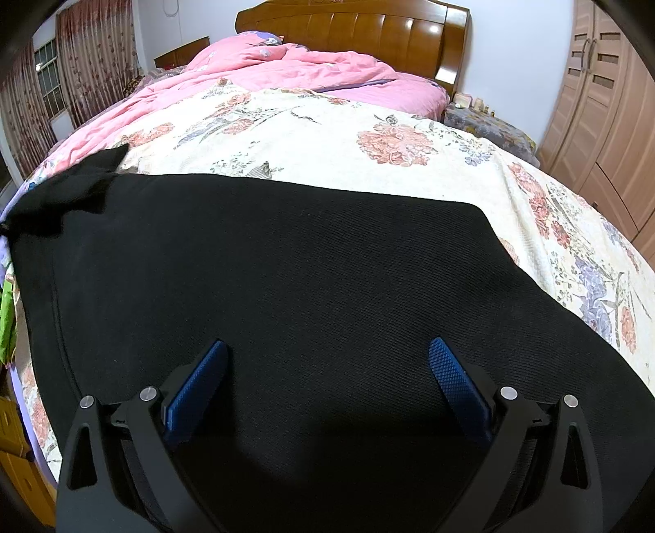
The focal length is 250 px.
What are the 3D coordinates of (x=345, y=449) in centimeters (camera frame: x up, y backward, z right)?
(-7.2, -8.5, 0.6)

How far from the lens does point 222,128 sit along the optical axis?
0.29 m

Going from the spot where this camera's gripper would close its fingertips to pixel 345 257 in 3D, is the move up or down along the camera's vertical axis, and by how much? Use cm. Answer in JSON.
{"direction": "up", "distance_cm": 4.4}

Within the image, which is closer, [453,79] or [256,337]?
[256,337]

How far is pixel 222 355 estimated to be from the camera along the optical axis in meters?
0.10

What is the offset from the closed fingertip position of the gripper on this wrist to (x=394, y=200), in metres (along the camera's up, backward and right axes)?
(0.079, -0.014, 0.037)

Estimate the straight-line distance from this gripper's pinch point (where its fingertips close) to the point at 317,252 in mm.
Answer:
47

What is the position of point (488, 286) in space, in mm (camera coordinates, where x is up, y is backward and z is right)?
(-8, -114, 83)

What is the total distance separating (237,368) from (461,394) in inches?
3.68

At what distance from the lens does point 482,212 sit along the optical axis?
0.455 feet

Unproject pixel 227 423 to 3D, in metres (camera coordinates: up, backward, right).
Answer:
(-0.066, -0.090, -0.045)

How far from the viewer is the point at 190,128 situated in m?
0.33

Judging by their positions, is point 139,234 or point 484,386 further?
point 139,234

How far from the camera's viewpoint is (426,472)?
77 mm

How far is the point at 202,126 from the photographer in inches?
12.59

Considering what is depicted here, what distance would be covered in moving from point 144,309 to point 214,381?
2.80 inches

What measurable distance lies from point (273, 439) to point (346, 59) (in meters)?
1.41

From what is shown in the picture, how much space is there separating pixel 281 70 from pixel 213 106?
1.876ft

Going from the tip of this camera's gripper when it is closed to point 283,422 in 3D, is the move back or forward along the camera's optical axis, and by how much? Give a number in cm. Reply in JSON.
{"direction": "back", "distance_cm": 3.8}

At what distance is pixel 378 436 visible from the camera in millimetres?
87

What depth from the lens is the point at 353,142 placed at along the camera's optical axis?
24.1 cm

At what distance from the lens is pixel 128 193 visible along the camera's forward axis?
18.2cm

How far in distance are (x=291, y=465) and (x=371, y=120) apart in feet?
1.14

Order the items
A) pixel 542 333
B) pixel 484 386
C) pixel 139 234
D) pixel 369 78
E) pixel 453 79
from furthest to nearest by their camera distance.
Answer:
pixel 453 79
pixel 369 78
pixel 139 234
pixel 542 333
pixel 484 386

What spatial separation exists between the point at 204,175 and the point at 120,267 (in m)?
0.10

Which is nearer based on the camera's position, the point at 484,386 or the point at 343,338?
the point at 484,386

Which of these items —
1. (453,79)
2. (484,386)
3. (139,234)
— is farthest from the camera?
(453,79)
